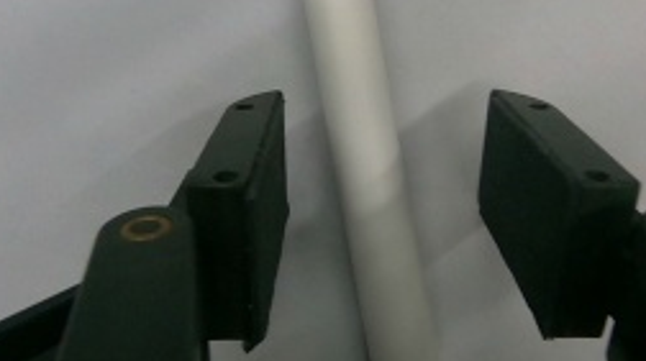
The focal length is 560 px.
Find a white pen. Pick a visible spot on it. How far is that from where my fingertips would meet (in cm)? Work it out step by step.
Where the fingertips would meet: pixel (395, 171), depth ~ 11.2 cm
White pen: pixel (367, 172), depth ~ 10.5 cm
Ahead = object depth - fingertip depth = 10.5 - 11.2 = -0.7 cm
Right of the fingertips ~ -0.6 cm
Down from the fingertips ~ 0.0 cm
Total distance = sqrt(ahead**2 + right**2 + down**2) = sqrt((-0.7)**2 + (-0.6)**2 + 0.0**2) = 0.9 cm
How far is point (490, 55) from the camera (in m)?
0.114
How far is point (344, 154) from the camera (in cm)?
10.5
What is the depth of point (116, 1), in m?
0.117
